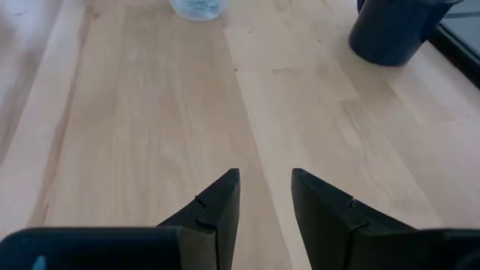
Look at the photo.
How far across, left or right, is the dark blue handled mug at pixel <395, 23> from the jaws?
0.167 m right, more or less.
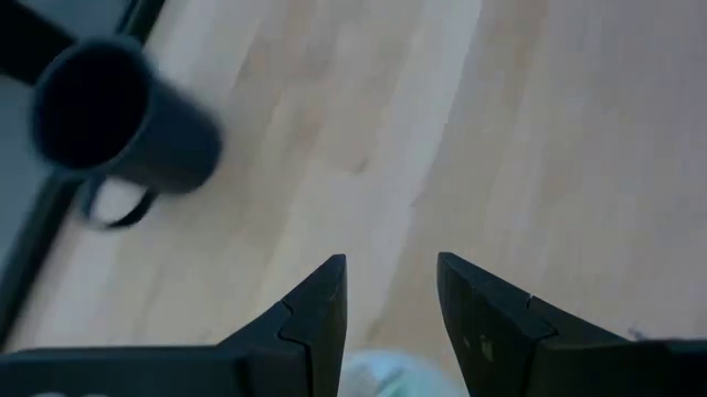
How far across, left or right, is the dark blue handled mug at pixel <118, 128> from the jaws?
0.204 m left, more or less.
